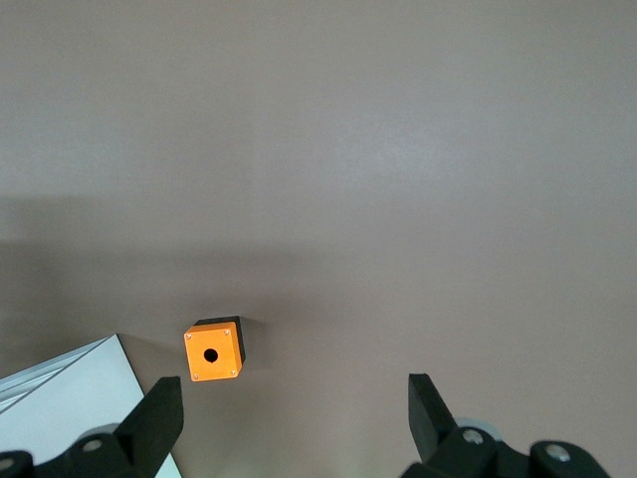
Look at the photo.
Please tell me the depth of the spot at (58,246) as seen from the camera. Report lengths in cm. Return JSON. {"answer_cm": 61.8}
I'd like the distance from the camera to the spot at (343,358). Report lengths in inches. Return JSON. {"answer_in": 25.0}
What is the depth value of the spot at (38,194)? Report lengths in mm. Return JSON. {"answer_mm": 607}
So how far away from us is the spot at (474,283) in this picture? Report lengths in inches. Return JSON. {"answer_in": 24.2}
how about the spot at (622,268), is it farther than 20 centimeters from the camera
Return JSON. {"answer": true}
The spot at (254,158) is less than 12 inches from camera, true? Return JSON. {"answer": false}
